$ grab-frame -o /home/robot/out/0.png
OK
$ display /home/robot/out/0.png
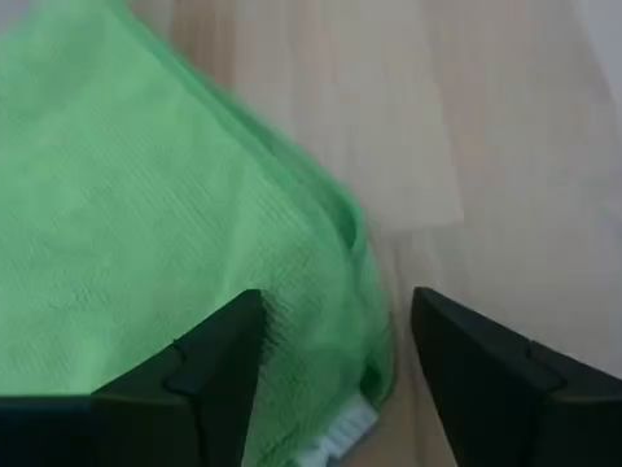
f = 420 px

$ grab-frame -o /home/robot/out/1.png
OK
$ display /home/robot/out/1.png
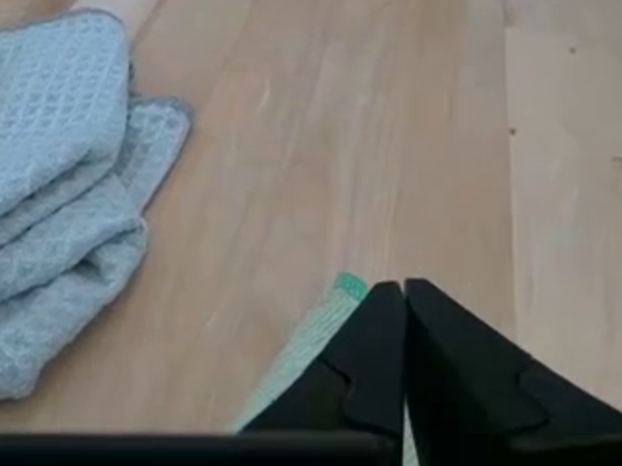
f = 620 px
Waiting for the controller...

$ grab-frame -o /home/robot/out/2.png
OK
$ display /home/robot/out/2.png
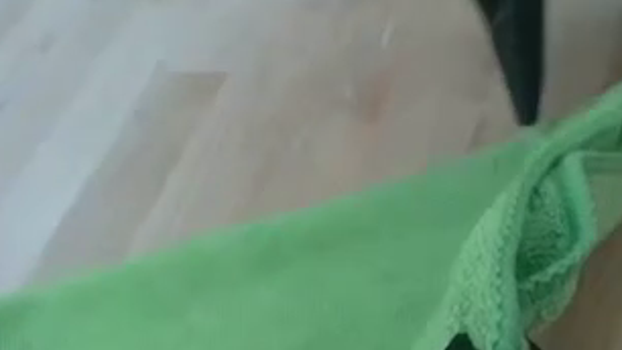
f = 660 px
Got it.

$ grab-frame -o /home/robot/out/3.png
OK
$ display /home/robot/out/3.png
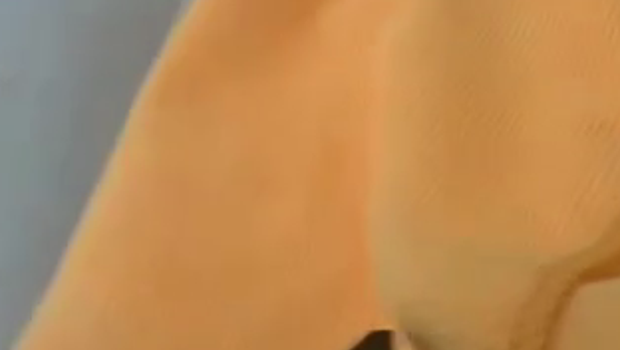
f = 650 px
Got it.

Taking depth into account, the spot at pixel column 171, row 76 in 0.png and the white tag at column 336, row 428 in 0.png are twelve centimetres apart.
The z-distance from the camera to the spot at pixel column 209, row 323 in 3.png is fifteen centimetres.
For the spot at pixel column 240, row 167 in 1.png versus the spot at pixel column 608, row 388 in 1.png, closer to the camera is the spot at pixel column 608, row 388 in 1.png.
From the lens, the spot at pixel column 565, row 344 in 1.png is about twenty-one centimetres away.
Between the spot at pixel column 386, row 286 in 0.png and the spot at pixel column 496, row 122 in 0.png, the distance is six centimetres.
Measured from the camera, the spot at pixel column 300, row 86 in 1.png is thirty centimetres away.
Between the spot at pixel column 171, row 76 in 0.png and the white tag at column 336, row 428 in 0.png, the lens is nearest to the white tag at column 336, row 428 in 0.png.
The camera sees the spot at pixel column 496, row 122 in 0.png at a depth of thirteen centimetres.
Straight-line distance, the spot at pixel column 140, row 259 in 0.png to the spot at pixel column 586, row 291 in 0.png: twelve centimetres.
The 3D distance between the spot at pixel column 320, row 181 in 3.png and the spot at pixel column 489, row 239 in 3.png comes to five centimetres.
